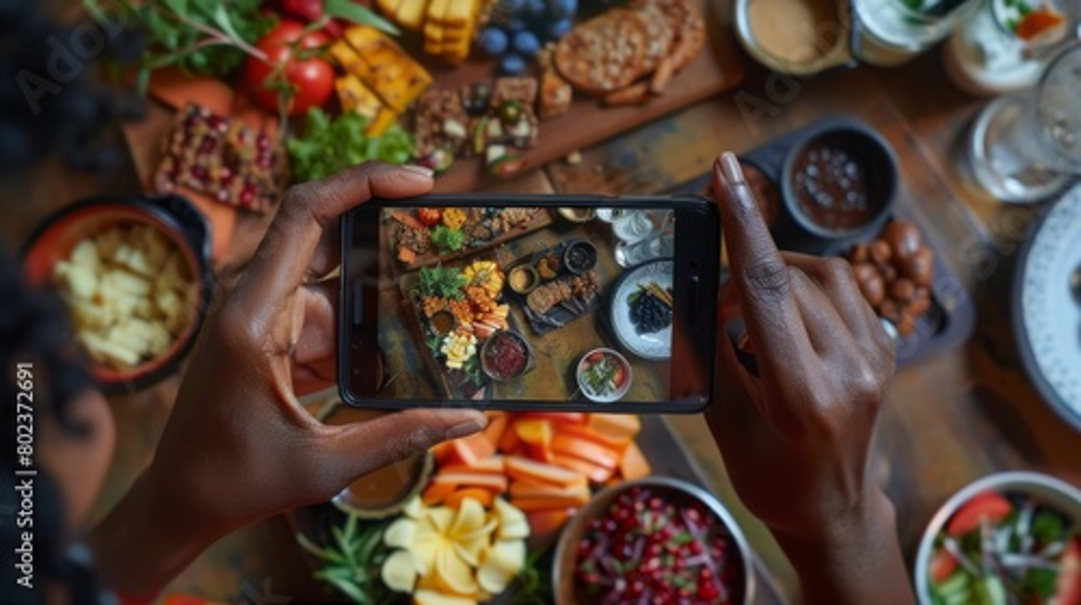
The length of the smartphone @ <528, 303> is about 0.163 metres.
